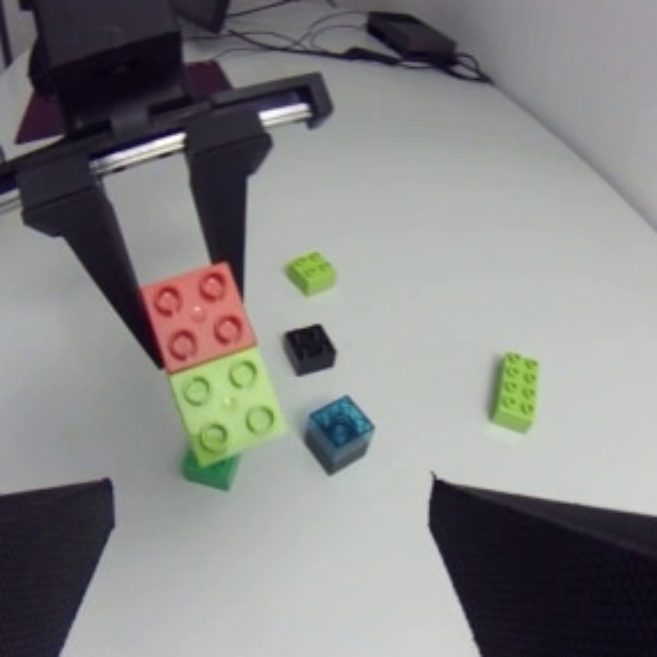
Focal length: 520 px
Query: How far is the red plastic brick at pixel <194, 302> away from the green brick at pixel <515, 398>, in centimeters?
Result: 29.6
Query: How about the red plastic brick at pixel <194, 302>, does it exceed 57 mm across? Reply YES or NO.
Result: NO
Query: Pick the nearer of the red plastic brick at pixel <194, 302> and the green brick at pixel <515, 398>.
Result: red plastic brick
